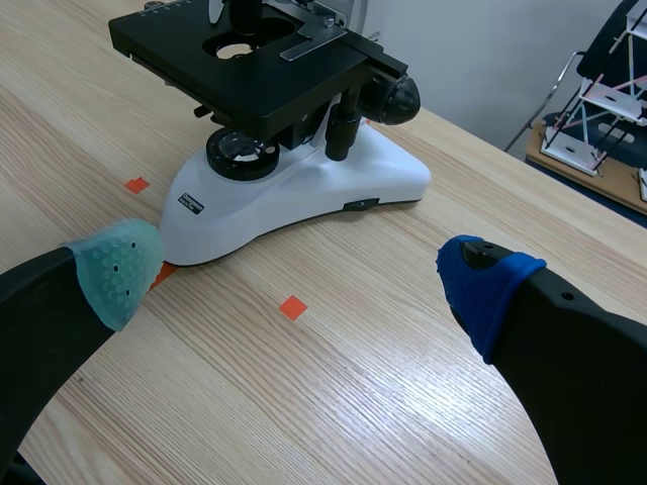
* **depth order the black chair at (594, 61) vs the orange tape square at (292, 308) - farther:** The black chair.
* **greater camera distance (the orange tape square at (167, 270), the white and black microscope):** The orange tape square.
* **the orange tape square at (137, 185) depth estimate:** 0.416 metres.
